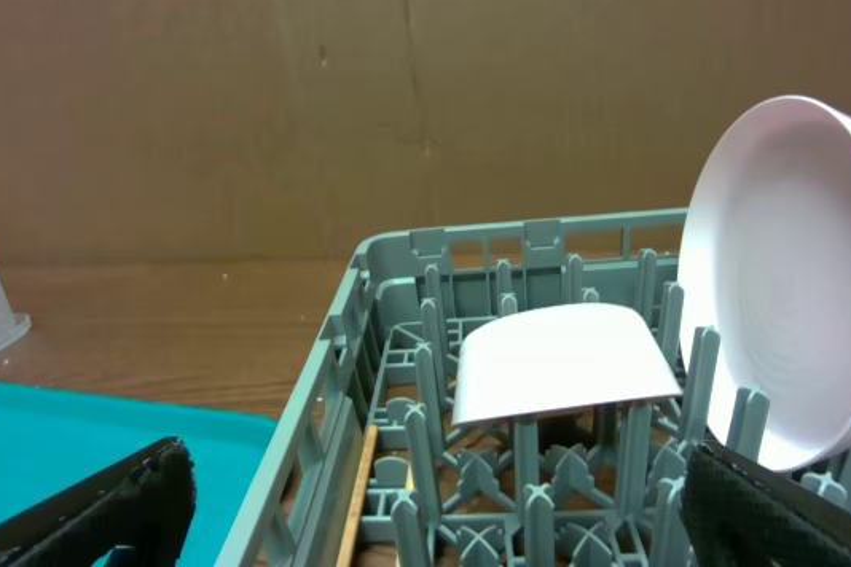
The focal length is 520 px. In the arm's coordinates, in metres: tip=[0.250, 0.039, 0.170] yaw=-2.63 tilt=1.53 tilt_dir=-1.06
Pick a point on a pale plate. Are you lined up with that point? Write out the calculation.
Pale plate: at (560, 359)
Going straight down, the gripper lands: below the picture
Gap right in the picture ≈ 0.050 m
Gap up in the picture ≈ 0.130 m
Picture right, in the arm's axes = (cos(yaw), sin(yaw)) = (cos(-2.63), sin(-2.63)) = (-0.872, -0.490)
Picture up, in the arm's axes = (-sin(yaw), cos(yaw)) = (0.490, -0.872)
Move = gap right × picture right + gap up × picture up = 0.050 × (-0.872, -0.490) + 0.130 × (0.490, -0.872) = (0.020, -0.138) m
Goal = tip + move = (0.250, 0.039) + (0.020, -0.138) = (0.270, -0.099) m
Distance to move = √(0.020² + (-0.138)²) = 0.139 m
Lined up (within 0.02 m)? 0.139 ≥ 0.02, so no
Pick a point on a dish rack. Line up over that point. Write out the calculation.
Dish rack: at (534, 505)
Going straight down, the gripper lands: below the picture
Gap right in the picture ≈ 0.027 m
Gap up in the picture ≈ 0.067 m
Picture right, in the arm's axes = (cos(yaw), sin(yaw)) = (cos(-2.63), sin(-2.63)) = (-0.872, -0.490)
Picture up, in the arm's axes = (-sin(yaw), cos(yaw)) = (0.490, -0.872)
Move = gap right × picture right + gap up × picture up = 0.027 × (-0.872, -0.490) + 0.067 × (0.490, -0.872) = (0.009, -0.072) m
Goal = tip + move = (0.250, 0.039) + (0.009, -0.072) = (0.259, -0.033) m
Distance to move = √(0.009² + (-0.072)²) = 0.073 m
Lined up already (within 0.02 m)? 0.073 ≥ 0.02, so no
